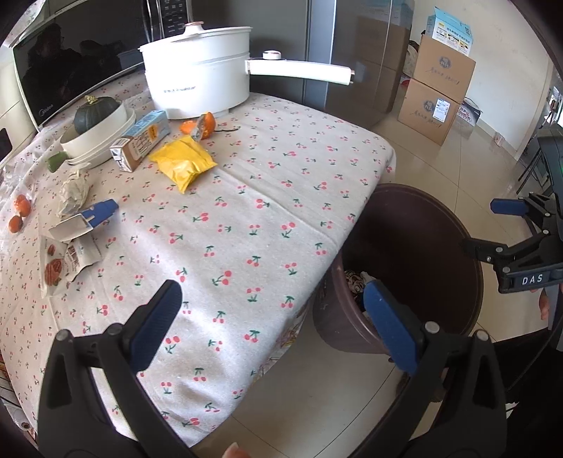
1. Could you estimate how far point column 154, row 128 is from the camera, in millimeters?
About 298 mm.
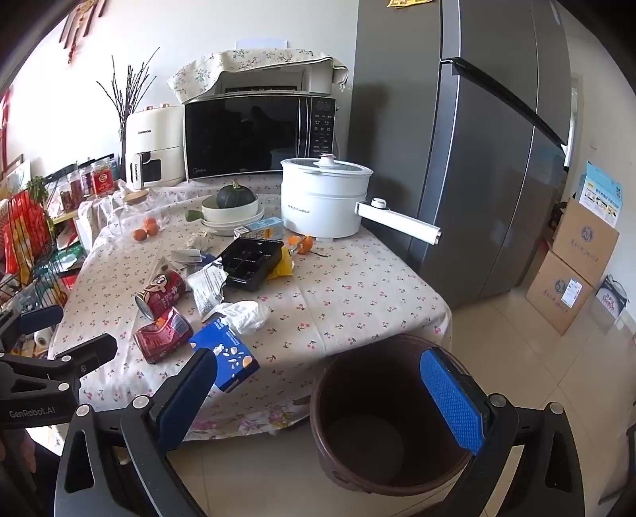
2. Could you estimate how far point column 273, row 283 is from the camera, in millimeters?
About 431 mm.
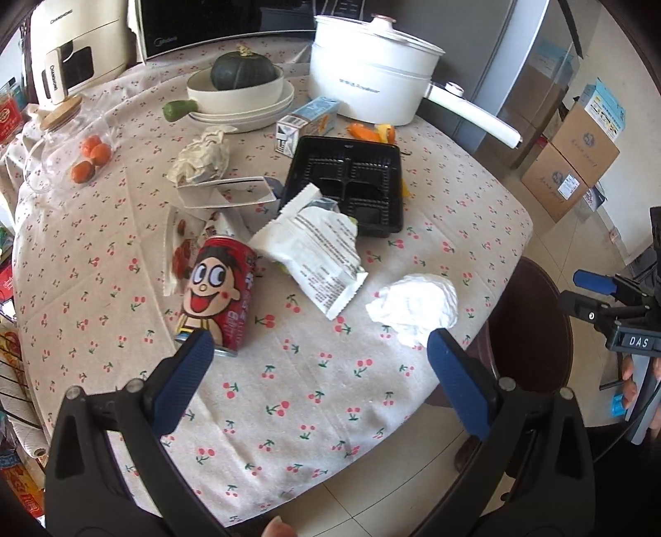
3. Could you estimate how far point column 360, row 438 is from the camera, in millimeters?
About 170 mm.
